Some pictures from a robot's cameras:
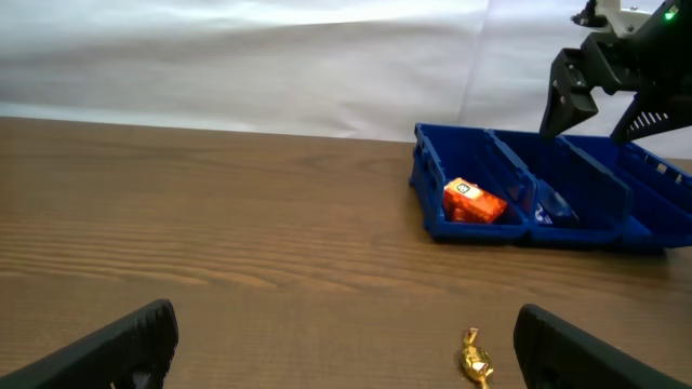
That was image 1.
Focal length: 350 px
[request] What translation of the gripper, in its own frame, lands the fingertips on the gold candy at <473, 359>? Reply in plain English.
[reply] 0.094 metres to the right, 0.154 metres down and 0.116 metres forward in the gripper frame.
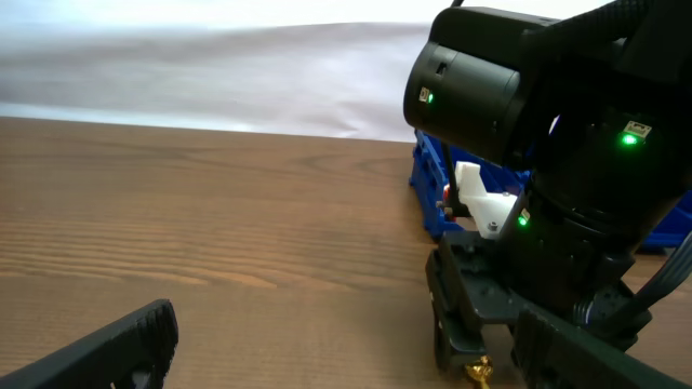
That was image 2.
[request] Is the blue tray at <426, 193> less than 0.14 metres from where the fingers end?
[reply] no
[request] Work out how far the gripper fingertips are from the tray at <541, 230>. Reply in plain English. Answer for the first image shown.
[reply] Around 0.340 metres to the tray at <541, 230>.
